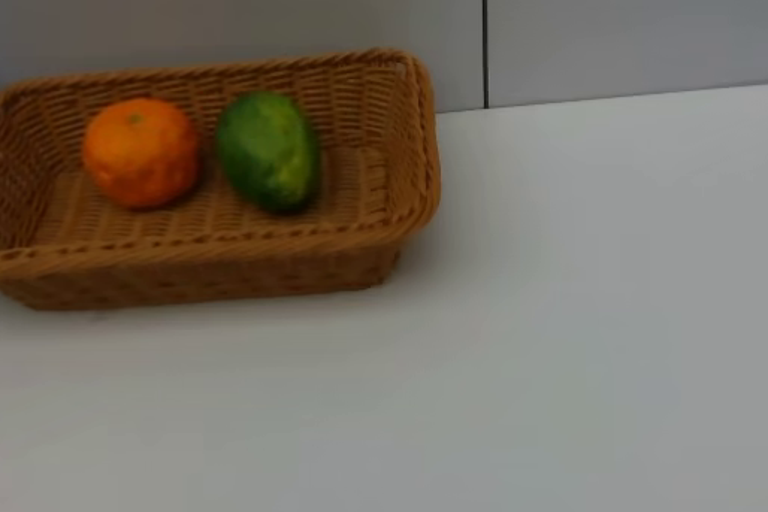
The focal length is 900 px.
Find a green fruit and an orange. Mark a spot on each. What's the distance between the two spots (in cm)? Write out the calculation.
Green fruit: pixel (266, 141), depth ≈ 55.7 cm
Orange: pixel (141, 145), depth ≈ 56.9 cm
Difference in the image plane ≈ 8.0 cm
Depth difference = 56.9 - 55.7 = 1.2 cm
Straight-line distance = √(difference in the image plane² + depth difference²) = √(8.0² + 1.2²) = 8.1 cm
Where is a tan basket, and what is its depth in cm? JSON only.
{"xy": [21, 223], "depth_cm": 58.8}
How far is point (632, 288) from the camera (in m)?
0.520
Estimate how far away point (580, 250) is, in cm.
54.8
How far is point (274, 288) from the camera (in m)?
0.525
